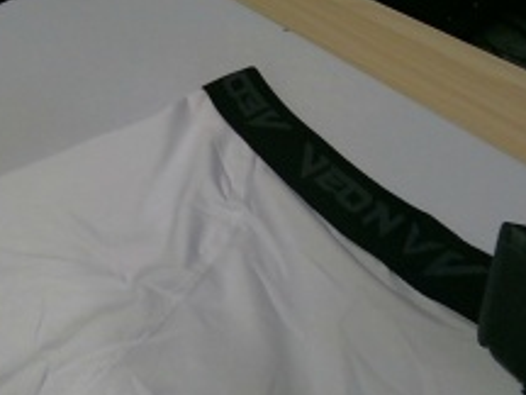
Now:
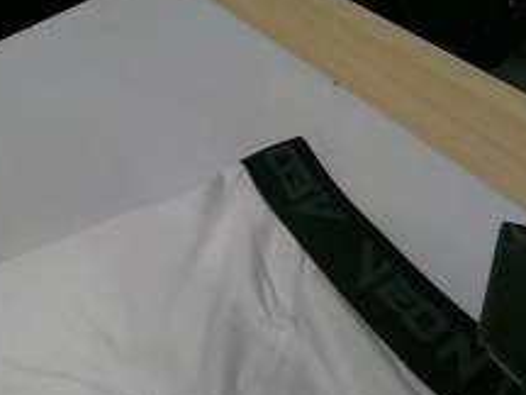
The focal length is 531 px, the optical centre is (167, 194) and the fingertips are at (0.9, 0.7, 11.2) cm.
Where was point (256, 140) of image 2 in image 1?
[215, 71]
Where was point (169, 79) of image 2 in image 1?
[140, 31]
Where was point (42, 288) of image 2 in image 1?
[32, 196]
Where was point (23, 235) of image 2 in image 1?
[12, 158]
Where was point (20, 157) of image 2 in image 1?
[8, 99]
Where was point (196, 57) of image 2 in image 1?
[164, 13]
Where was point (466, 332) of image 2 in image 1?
[386, 203]
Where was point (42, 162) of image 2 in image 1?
[28, 101]
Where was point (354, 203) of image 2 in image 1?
[298, 116]
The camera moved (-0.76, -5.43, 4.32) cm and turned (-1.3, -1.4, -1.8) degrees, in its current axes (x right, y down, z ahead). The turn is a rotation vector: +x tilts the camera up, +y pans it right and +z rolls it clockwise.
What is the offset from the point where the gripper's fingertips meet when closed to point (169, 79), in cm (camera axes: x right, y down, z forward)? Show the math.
Match in image 1: (140, 31)
Lens distortion: small
Without the rotation = (140, 31) rotated by (1.3, 1.4, 1.8) degrees = (158, 17)
Disparity in y = 17 − 79 = -62 px
Pixels from centre = 17 − 194 = -177 px
Depth = (focal length × move down − pixels from centre × move ahead) / disparity = (531 × (-5.43) − (-177) × 4.32) / (-62) = (-2883.33 − (-764.64)) / (-62) = -2118.69 / (-62) = 34.2 cm
Right of the camera = (x − centre x) × depth / focal length = (169 − 167) × 34.2 / 531 = 0.1 cm
Down from the camera = (y − centre y) × depth / focal length = (79 − 194) × 34.2 / 531 = -7.4 cm
From the fingertips = (right, down, depth) − fingertips = (0.1, -7.4, 34.2) − (0.9, 0.7, 11.2) = (-0.8, -8.1, 23.0) cm
If I closed now, would that point be between the fingertips? no
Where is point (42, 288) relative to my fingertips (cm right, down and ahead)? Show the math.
Match in image 1: (32, 196)
Lens distortion: small
Without the rotation = (32, 196) rotated by (1.3, 1.4, 1.8) degrees = (46, 180)
Disparity in y = 180 − 288 = -108 px
Pixels from centre = 180 − 194 = -14 px
Depth = (focal length × move down − pixels from centre × move ahead) / disparity = (531 × (-5.43) − (-14) × 4.32) / (-108) = (-2883.33 − (-60.48)) / (-108) = -2822.85 / (-108) = 26.1 cm
Right of the camera = (x − centre x) × depth / focal length = (42 − 167) × 26.1 / 531 = -6.1 cm
Down from the camera = (y − centre y) × depth / focal length = (288 − 194) × 26.1 / 531 = 4.6 cm
From the fingertips = (right, down, depth) − fingertips = (-6.1, 4.6, 26.1) − (0.9, 0.7, 11.2) = (-7.0, 3.9, 14.9) cm
If I closed now, would that point be between the fingertips? no
